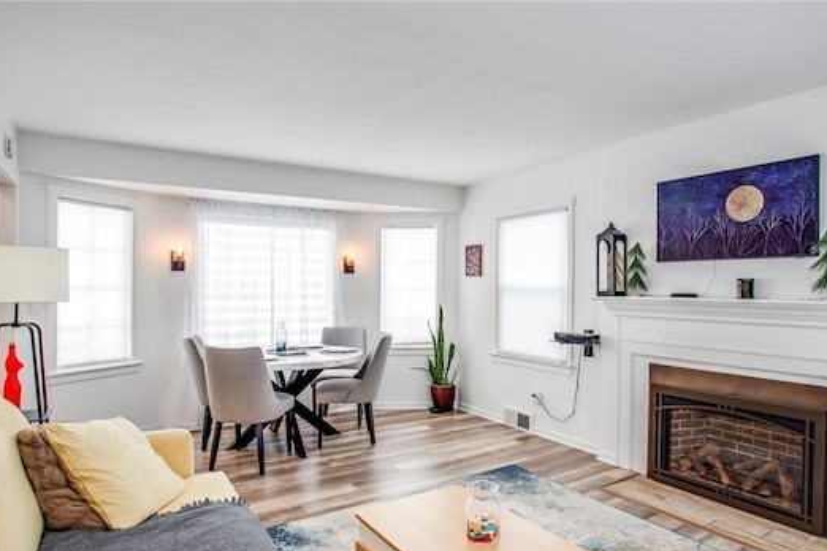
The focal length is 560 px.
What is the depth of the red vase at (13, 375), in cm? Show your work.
Opposite edges: (15, 342), (10, 403)
Physical size ≈ 32.2 cm
Size in pixels = √((15 - 10)² + (403 - 342)²) = 61 px
Depth = focal length × physical size / size in pixels = 560 × 32.2 / 61 = 295.6 cm
